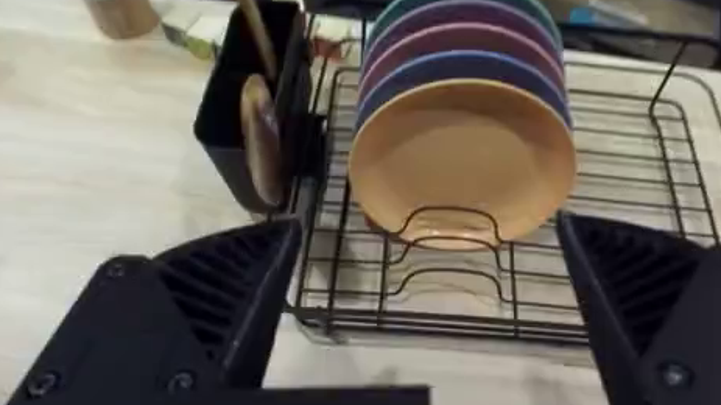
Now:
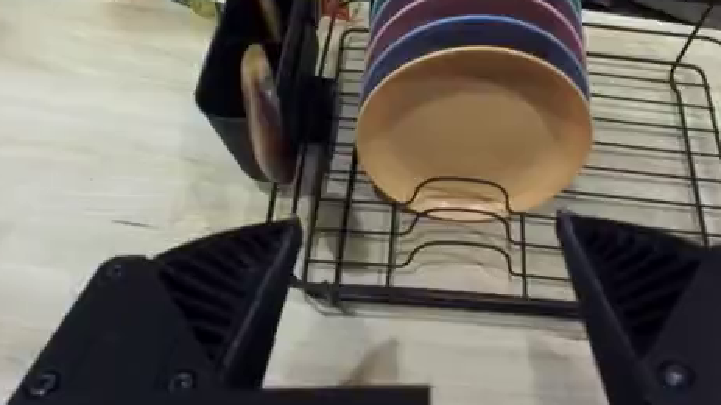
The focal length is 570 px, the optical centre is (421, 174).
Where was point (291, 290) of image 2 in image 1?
[285, 320]
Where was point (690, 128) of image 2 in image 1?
[671, 159]
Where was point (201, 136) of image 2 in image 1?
[196, 171]
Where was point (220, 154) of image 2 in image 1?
[214, 188]
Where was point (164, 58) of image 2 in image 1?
[162, 97]
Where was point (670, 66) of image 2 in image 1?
[649, 101]
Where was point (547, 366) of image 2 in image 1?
[540, 393]
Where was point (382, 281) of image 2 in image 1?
[375, 307]
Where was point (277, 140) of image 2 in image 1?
[276, 166]
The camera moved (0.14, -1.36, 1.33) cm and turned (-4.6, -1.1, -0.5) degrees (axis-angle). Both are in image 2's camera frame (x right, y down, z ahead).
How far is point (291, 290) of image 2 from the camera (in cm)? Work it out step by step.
Match in image 1: (285, 320)
Lens distortion: small
Corrected for the turn = (285, 320) rotated by (4.6, 1.1, 0.5) degrees = (298, 270)
Shift in y = 270 - 290 = -20 px
Pixels from centre = 270 - 174 = 96 px
Depth = (focal length * move down - pixels from centre * move ahead) / shift = (570 * (-1.36) - 96 * 1.33) / (-20) = (-775.2 - 127.68) / (-20) = -902.88 / (-20) = 45.1 cm
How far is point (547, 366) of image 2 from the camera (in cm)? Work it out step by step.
Match in image 1: (540, 393)
Lens distortion: small
Corrected for the turn = (540, 393) rotated by (4.6, 1.1, 0.5) degrees = (546, 344)
Shift in y = 344 - 366 = -22 px
Pixels from centre = 344 - 174 = 170 px
Depth = (focal length * move down - pixels from centre * move ahead) / shift = (570 * (-1.36) - 170 * 1.33) / (-22) = (-775.2 - 226.1) / (-22) = -1001.3 / (-22) = 45.5 cm
